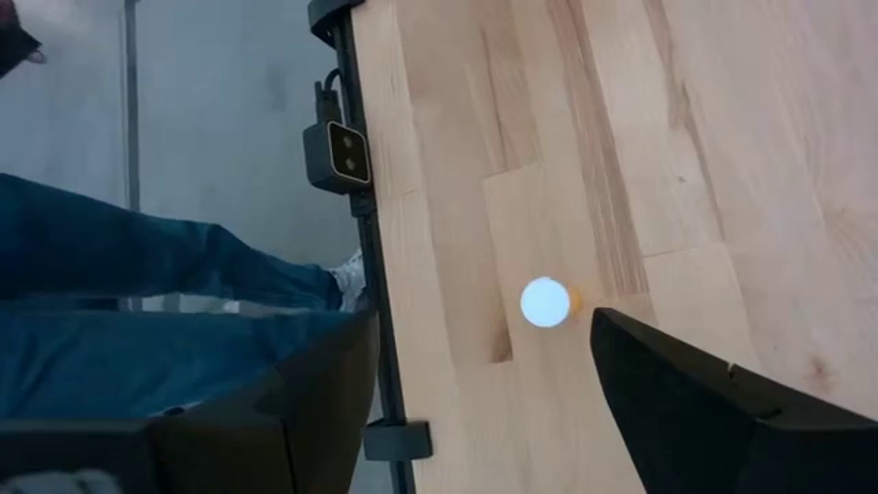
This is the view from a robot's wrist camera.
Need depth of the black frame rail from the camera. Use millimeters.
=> 370
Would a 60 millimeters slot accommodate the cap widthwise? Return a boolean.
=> True
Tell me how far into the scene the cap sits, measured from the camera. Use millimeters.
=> 238
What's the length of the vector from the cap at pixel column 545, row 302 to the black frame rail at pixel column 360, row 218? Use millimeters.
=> 189
